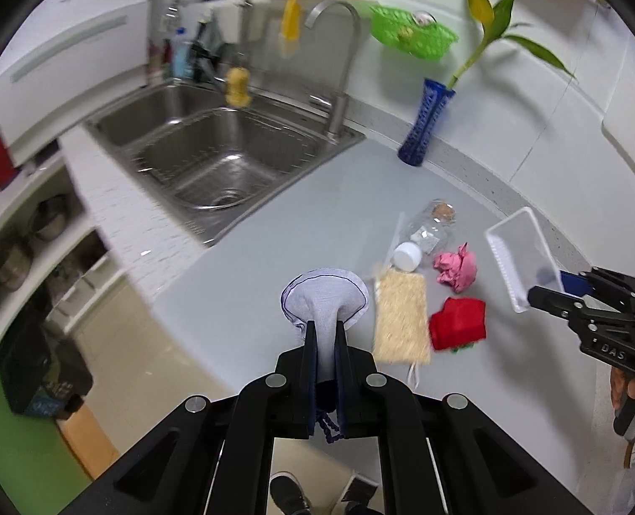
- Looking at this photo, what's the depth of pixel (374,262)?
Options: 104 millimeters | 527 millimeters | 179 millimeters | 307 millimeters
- 307 millimeters
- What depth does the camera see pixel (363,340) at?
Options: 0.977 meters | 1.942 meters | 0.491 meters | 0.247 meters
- 0.247 meters
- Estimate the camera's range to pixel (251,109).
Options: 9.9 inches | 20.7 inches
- 20.7 inches
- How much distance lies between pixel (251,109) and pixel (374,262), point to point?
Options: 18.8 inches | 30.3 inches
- 18.8 inches
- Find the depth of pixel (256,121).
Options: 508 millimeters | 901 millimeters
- 508 millimeters
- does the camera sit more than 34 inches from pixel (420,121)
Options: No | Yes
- No
